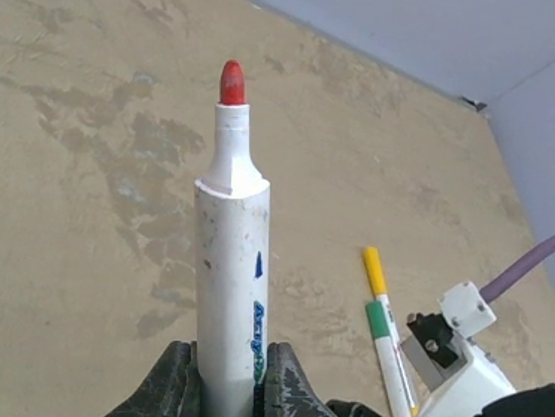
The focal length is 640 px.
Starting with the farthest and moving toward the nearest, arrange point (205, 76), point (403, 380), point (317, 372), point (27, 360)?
point (205, 76)
point (403, 380)
point (317, 372)
point (27, 360)

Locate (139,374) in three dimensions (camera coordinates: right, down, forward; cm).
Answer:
(-7.7, 9.2, 35.0)

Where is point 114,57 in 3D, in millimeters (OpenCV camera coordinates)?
(-116, -106, 460)

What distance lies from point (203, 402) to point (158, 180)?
1.088ft

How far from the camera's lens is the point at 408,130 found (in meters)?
0.711

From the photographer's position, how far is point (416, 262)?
595 millimetres

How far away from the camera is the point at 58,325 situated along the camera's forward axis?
334mm

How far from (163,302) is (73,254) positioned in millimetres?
61

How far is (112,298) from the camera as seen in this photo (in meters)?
0.363

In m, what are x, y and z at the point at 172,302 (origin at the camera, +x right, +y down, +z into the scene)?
(-0.064, 0.058, 0.390)

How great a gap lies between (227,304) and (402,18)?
2.266ft

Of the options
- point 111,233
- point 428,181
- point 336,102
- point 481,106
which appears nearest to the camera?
point 111,233

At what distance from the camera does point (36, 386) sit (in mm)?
310

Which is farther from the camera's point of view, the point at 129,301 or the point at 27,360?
the point at 129,301

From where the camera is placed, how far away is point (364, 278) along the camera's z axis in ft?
1.743

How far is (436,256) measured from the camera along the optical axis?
0.624 metres

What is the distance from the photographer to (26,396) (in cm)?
30.4

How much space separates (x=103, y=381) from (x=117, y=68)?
0.743 ft

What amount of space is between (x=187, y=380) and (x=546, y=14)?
2.630ft

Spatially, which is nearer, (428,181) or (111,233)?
(111,233)

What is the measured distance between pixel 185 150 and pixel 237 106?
365 millimetres

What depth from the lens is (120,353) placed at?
349mm
